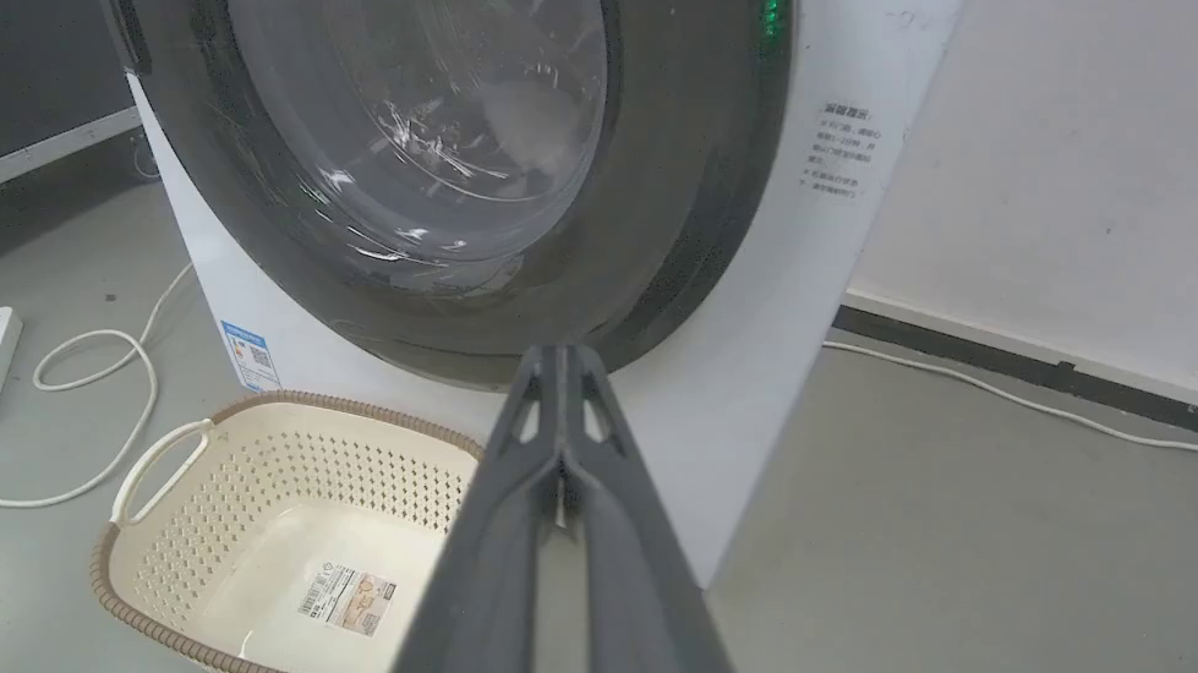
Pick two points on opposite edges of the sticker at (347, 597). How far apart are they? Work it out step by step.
Real span ≈ 8.0 cm
Endpoints: (311, 586), (385, 610)
Span in pixels = √((385 − 311)² + (610 − 586)²) = 78 px
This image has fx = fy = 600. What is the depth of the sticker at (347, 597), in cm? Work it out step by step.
Depth = focal length × real span ÷ span in pixels = 600 × 8.0 ÷ 78 = 61.5 cm
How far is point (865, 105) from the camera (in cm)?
28.8
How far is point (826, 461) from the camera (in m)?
0.742
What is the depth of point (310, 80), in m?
0.477
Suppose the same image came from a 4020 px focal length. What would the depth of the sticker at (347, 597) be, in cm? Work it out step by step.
Depth = focal length × real span ÷ span in pixels = 4020 × 8.0 ÷ 78 = 412.3 cm
